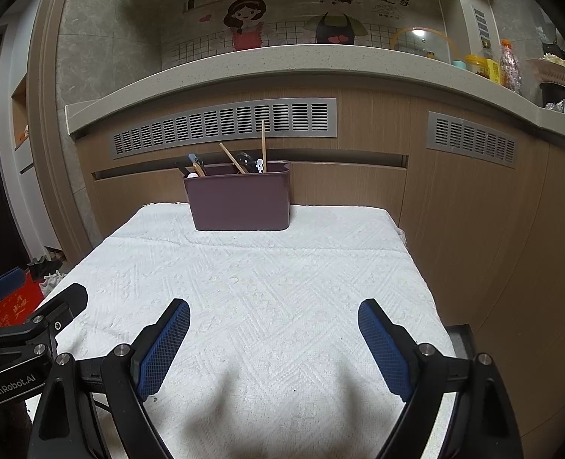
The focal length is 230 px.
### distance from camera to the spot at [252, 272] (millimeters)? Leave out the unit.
309

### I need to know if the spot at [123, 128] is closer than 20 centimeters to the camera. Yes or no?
no

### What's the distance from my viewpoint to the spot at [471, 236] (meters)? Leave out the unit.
0.45

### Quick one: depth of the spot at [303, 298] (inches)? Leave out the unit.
10

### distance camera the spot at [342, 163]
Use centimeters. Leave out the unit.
45

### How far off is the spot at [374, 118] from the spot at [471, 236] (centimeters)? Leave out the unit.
38

